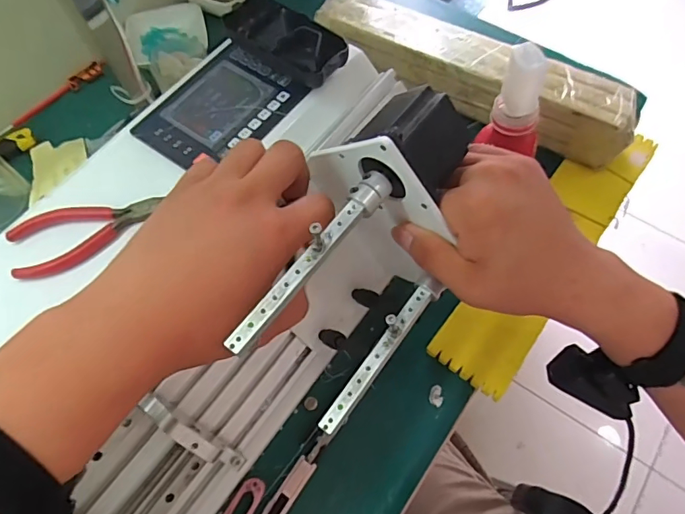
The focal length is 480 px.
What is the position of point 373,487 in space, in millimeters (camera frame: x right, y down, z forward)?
(26, 190, 398)

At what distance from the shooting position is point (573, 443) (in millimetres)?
1004

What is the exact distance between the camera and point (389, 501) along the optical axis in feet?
1.285

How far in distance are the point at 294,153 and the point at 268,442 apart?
24.9 cm

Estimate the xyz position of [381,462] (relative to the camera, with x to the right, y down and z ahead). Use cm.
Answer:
(3.3, 17.3, 40.5)

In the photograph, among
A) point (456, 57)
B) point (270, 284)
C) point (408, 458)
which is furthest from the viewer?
point (456, 57)

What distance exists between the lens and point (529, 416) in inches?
42.01

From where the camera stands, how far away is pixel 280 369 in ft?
1.277

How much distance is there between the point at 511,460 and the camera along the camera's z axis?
1115mm

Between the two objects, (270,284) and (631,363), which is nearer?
(270,284)

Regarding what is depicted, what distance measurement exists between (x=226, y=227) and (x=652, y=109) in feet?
6.000

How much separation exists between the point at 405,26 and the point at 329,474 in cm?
46.9

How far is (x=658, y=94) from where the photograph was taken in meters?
1.578

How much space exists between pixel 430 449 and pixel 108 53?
0.444 meters

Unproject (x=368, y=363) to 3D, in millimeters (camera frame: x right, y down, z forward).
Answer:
(17, 69, 314)

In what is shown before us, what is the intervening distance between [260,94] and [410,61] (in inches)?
8.22

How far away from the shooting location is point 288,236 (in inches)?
11.26

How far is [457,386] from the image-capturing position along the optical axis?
42.5 centimetres

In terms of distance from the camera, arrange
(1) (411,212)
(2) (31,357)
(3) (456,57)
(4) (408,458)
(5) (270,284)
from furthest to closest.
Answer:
(3) (456,57) → (4) (408,458) → (1) (411,212) → (5) (270,284) → (2) (31,357)

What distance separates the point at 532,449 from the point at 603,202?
0.779m

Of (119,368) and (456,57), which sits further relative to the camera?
(456,57)

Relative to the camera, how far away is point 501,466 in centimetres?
113.1
